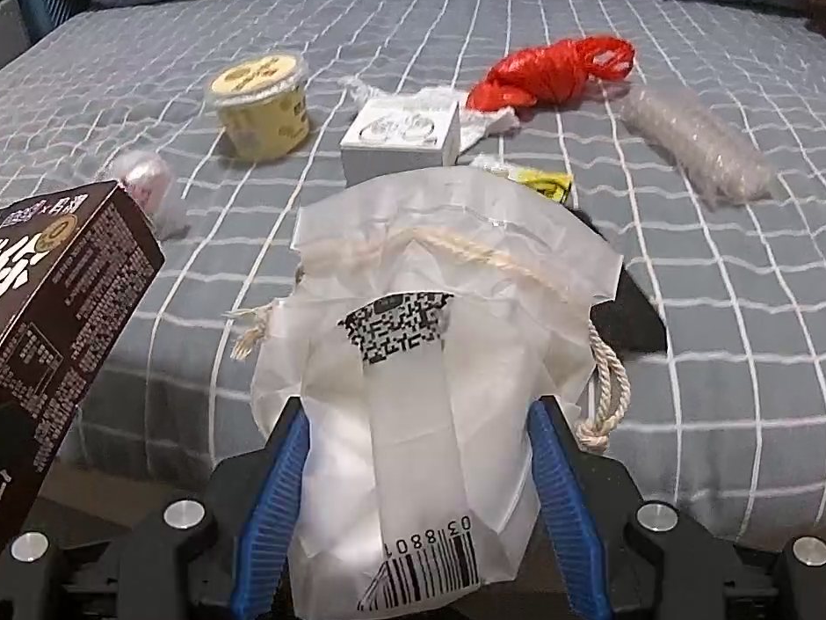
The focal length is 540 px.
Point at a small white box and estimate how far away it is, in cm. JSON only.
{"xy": [401, 135], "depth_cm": 35.8}
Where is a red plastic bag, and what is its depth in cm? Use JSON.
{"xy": [550, 72], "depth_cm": 42.4}
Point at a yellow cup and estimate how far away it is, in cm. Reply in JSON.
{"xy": [262, 105], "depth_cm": 38.3}
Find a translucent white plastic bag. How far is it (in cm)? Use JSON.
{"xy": [431, 358], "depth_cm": 11.8}
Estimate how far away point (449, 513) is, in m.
0.105
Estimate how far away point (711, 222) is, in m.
0.340
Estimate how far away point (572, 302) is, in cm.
13.5
